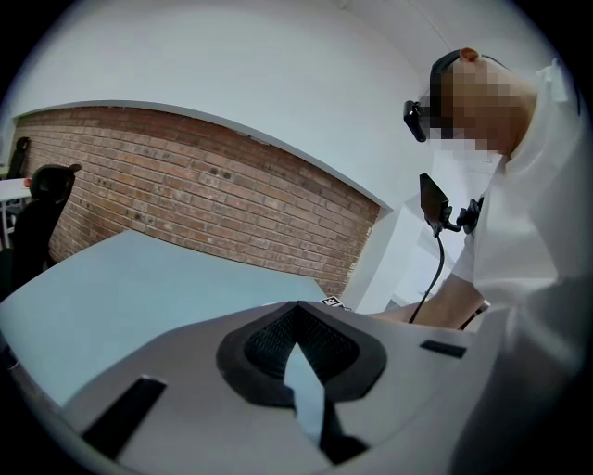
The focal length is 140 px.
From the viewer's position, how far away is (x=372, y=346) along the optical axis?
0.050 m

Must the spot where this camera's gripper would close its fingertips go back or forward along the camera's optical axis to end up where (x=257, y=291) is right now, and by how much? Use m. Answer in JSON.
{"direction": "forward", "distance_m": 0.485}

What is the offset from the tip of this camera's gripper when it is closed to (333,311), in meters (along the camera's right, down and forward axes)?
(0.019, 0.001, -0.019)

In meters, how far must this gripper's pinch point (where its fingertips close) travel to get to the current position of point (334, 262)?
0.942

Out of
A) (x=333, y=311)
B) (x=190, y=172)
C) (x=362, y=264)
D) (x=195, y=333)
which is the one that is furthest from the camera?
(x=362, y=264)

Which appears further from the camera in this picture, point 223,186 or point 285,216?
point 285,216

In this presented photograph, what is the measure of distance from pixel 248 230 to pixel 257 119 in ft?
1.816

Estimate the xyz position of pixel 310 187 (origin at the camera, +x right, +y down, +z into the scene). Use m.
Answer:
(0.087, -0.279, 0.796)

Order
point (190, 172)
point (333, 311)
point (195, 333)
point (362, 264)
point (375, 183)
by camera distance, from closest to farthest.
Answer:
point (195, 333) < point (333, 311) < point (190, 172) < point (375, 183) < point (362, 264)

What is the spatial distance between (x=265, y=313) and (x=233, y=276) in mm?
632

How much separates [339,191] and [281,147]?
452 millimetres

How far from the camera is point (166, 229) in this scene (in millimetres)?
607

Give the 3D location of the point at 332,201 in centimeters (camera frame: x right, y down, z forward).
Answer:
(23.0, -21.4, 86.1)

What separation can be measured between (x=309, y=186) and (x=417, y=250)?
4.986ft

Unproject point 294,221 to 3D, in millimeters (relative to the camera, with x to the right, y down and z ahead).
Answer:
(-11, -83, 822)

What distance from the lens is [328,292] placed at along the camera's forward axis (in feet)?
3.500

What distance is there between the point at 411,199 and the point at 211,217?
48.72 inches

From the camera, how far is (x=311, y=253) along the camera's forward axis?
91.8cm

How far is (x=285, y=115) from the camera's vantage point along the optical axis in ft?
1.707

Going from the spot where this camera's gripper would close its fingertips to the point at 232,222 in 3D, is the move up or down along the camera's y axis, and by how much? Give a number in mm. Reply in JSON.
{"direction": "up", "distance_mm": 124}

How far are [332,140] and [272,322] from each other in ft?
2.540

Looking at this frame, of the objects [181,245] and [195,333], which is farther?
[181,245]

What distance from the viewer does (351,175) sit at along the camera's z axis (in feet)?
2.274

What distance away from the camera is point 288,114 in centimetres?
52.1

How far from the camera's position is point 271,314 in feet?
0.280

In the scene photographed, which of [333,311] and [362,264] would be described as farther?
[362,264]

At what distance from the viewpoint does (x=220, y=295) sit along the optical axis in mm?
477
